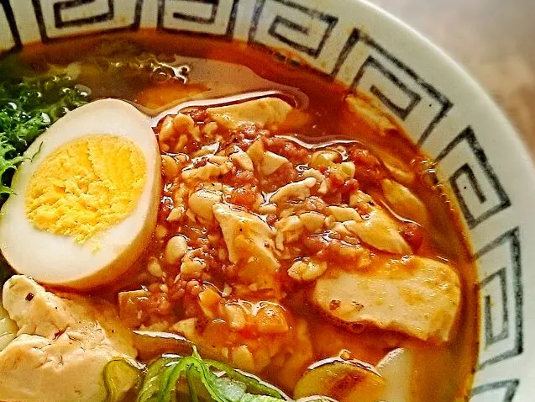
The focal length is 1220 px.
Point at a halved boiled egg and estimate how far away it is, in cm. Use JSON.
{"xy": [83, 198], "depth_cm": 33.3}
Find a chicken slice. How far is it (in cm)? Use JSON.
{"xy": [55, 349], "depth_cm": 31.2}
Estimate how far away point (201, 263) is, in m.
0.33
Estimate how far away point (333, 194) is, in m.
0.33
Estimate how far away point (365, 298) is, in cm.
32.1
